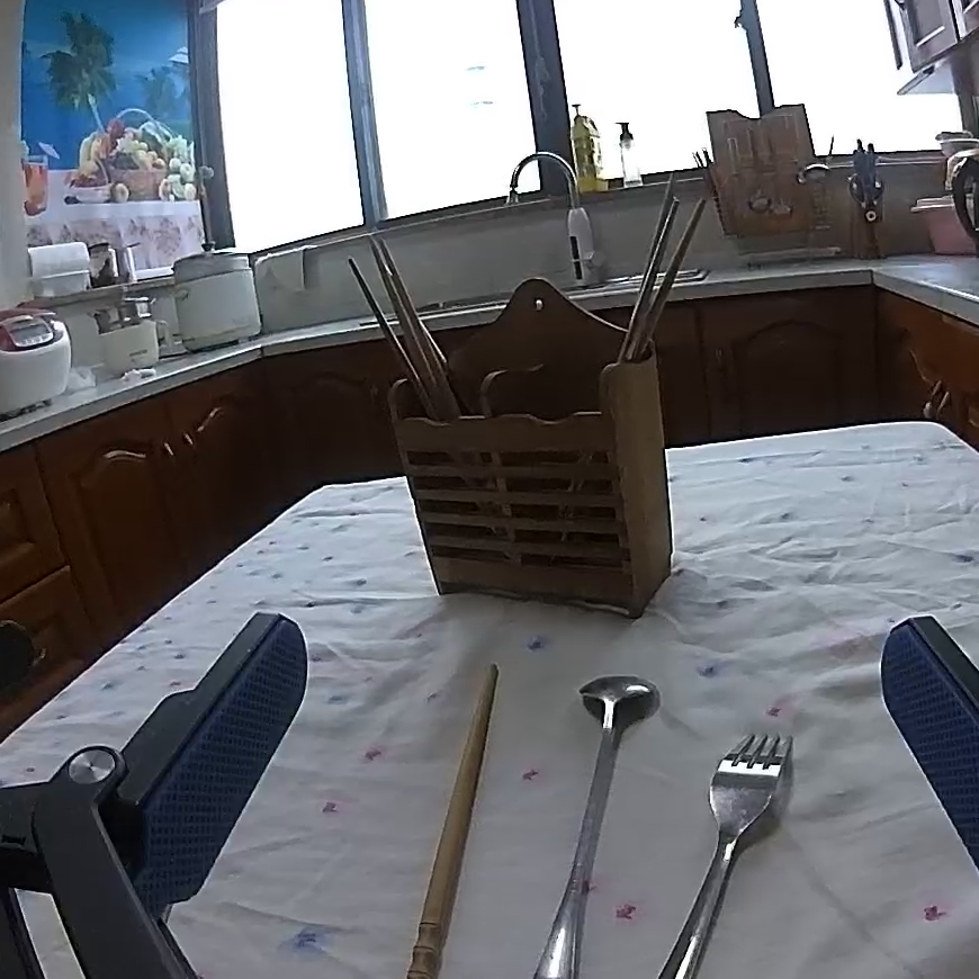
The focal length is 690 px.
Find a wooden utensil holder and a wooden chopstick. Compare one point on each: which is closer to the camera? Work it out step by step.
Wooden utensil holder: pixel (528, 506), depth ≈ 35.5 cm
Wooden chopstick: pixel (440, 897), depth ≈ 17.7 cm
Compare the depths: 17.7 < 35.5
Answer: wooden chopstick
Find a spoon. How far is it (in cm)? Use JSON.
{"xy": [616, 699], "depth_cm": 26.6}
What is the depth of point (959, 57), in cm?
114.7
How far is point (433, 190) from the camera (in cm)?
195.1
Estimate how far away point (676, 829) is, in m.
0.198
